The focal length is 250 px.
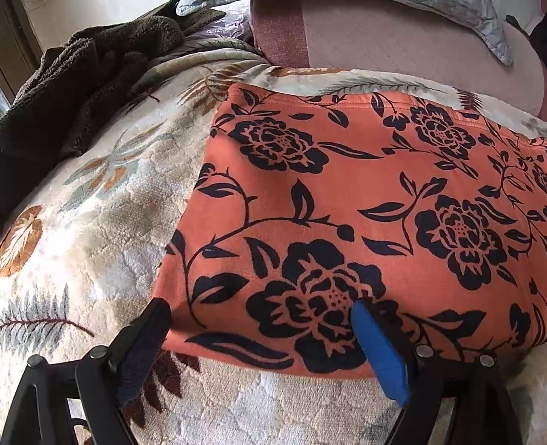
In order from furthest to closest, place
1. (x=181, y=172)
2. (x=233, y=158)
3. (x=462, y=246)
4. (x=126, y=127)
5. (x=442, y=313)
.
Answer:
(x=126, y=127), (x=181, y=172), (x=233, y=158), (x=462, y=246), (x=442, y=313)

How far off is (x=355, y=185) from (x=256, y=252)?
8.2cm

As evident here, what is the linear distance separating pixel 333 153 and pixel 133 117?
0.977 feet

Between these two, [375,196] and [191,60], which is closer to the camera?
[375,196]

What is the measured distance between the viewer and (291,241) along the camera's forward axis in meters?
0.14

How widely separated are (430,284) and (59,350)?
0.836ft

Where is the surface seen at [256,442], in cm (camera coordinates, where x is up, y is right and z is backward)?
(-11.7, -0.7, -9.4)

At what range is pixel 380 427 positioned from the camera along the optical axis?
0.09 metres

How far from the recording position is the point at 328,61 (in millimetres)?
386

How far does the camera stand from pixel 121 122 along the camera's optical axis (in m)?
0.30

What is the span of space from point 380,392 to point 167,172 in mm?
237

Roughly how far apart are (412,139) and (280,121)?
0.414ft

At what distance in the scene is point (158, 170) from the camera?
0.21m

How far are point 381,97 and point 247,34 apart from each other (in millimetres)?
361

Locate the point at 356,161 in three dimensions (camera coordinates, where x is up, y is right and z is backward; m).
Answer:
(0.045, 0.063, -0.176)

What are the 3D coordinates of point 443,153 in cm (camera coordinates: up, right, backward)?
(6.5, 15.7, -18.4)

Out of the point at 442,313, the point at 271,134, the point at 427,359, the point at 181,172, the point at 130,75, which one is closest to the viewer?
the point at 427,359

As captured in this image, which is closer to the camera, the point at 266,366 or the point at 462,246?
the point at 266,366

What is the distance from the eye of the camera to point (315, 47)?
37.0 centimetres

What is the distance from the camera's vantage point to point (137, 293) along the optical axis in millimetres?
143

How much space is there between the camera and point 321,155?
0.18 metres

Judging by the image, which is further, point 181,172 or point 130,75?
point 130,75

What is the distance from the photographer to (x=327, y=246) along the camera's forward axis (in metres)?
0.14
